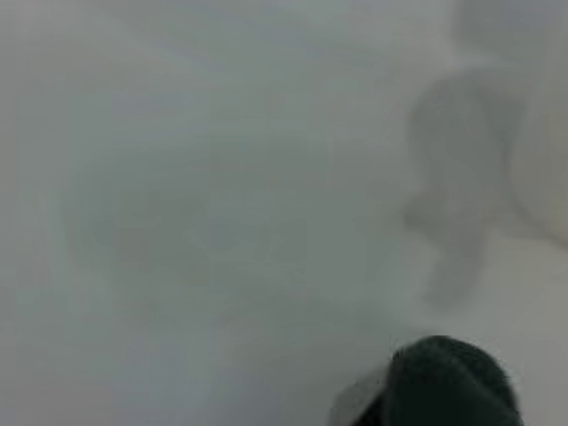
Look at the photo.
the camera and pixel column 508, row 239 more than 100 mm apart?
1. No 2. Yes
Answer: 2. Yes
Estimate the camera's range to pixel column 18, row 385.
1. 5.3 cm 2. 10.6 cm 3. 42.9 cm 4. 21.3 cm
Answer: 4. 21.3 cm
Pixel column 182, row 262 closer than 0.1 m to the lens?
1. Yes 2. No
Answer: 2. No
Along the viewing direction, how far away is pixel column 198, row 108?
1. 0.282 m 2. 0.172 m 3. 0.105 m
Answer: 1. 0.282 m
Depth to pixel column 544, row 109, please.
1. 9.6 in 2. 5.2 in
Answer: 1. 9.6 in
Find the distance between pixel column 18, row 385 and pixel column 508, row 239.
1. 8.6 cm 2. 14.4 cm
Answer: 2. 14.4 cm
